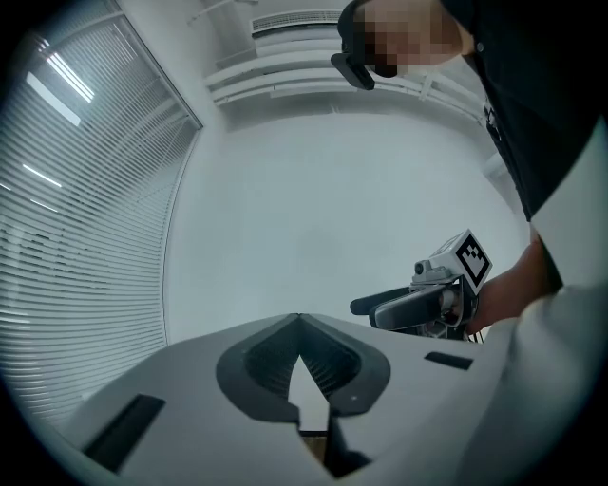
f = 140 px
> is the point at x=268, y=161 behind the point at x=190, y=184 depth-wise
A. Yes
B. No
A
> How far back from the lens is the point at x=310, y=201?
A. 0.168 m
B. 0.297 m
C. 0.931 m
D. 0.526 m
C
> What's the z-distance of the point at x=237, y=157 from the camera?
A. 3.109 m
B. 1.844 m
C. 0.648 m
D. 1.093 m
D
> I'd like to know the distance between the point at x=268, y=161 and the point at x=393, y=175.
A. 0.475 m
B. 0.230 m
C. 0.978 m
C
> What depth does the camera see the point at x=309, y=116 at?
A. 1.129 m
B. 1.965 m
A
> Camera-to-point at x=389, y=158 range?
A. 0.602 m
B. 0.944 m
B
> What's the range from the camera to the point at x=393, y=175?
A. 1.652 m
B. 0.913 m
B
